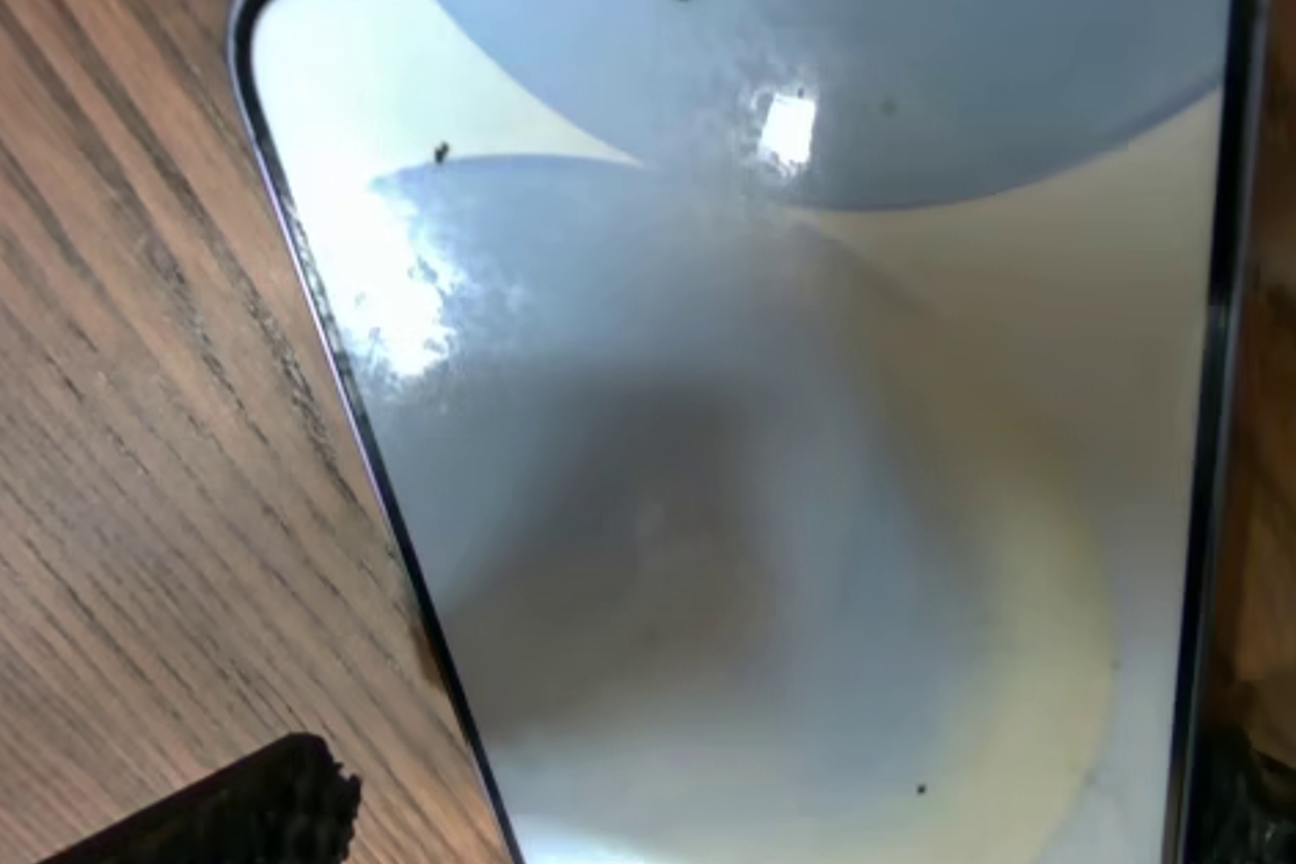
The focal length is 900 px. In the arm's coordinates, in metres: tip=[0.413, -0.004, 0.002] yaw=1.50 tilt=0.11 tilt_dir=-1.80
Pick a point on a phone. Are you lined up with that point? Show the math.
Phone: at (766, 240)
Where the gripper would land: (775, 755)
Offset right in the image: about -0.002 m
Offset up in the image: about 0.057 m
Image right, in the arm's axes = (cos(yaw), sin(yaw)) = (cos(1.50), sin(1.50)) = (0.071, 0.997)
Image up, in the arm's axes = (-sin(yaw), cos(yaw)) = (-0.997, 0.071)
Move = offset right * image right + offset up * image up = -0.002 * (0.071, 0.997) + 0.057 * (-0.997, 0.071) = (-0.057, 0.002) m
New position = tip + move = (0.413, -0.004) + (-0.057, 0.002) = (0.356, -0.002) m
Distance to move = sqrt((-0.057)^2 + 0.002^2) = 0.057 m
Lined up (within 0.02 m)? 0.057 >= 0.02, so no
